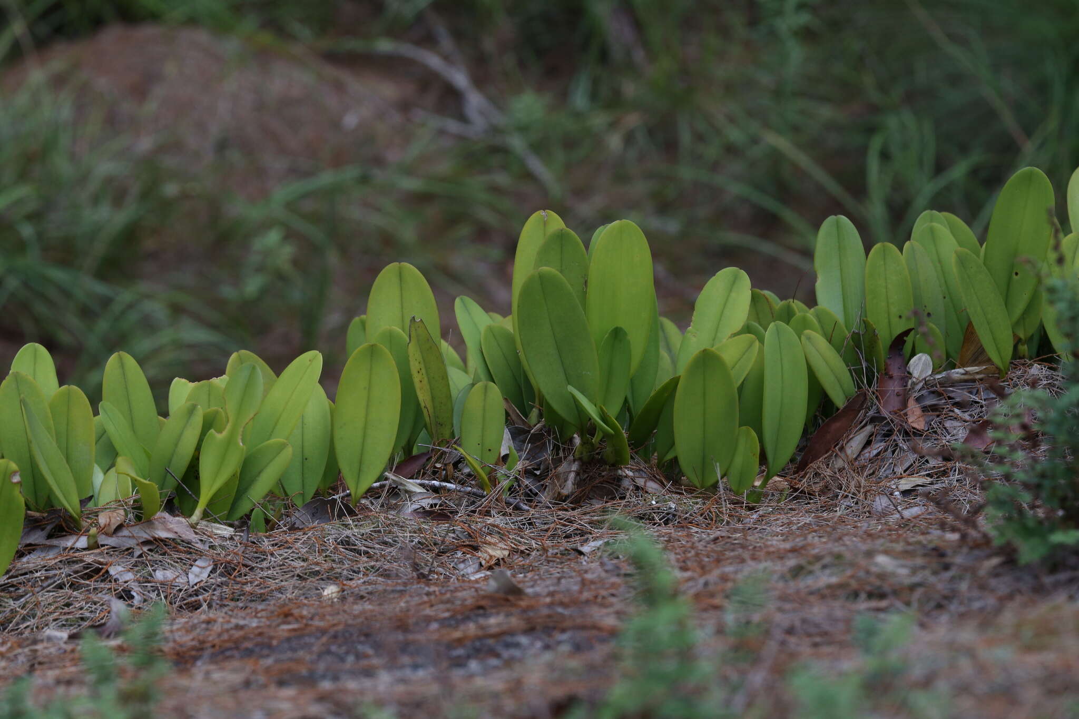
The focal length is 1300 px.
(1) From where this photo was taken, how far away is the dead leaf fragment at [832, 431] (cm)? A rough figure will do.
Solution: 94 cm
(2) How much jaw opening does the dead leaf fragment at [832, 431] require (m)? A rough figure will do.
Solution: 0.02 m
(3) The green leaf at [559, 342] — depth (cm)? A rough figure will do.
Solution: 89 cm
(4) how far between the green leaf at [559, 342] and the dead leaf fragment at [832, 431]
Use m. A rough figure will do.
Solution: 0.22 m
